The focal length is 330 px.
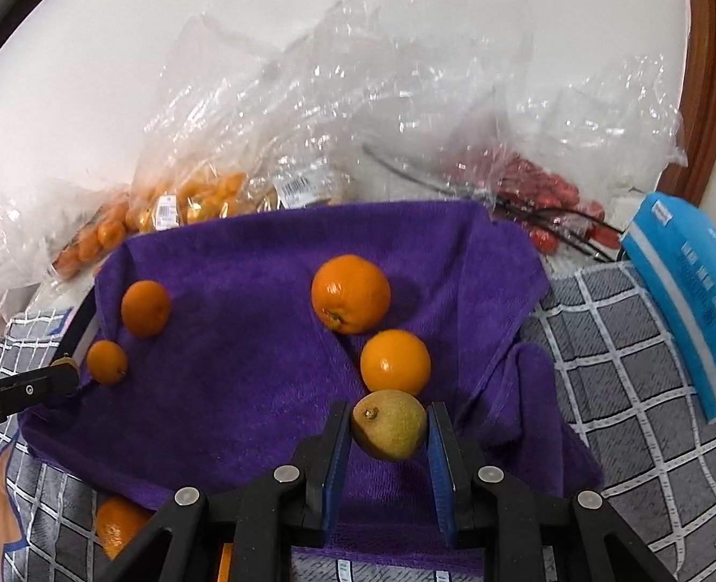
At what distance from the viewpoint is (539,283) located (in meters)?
0.166

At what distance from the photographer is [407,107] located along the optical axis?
19.6cm

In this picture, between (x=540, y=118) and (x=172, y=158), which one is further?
(x=172, y=158)

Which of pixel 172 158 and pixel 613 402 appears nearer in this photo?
pixel 613 402

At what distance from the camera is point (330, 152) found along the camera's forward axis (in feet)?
0.796

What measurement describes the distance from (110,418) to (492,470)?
0.230 metres

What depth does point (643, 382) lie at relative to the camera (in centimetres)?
13.1

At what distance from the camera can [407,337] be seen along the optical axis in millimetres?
151

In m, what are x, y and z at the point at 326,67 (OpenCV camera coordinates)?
(-0.028, -0.174, 0.214)

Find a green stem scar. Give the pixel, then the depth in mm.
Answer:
(335, 316), 174 mm

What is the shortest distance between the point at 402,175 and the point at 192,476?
9.97 inches

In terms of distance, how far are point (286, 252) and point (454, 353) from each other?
0.143 m

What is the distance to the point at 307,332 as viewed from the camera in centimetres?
19.4

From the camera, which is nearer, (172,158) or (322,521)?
(322,521)

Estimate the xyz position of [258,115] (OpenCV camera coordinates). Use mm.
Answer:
(-96, -167, 272)

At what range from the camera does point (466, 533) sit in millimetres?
55

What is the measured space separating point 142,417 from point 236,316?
9.4 centimetres

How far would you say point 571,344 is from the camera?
0.165m
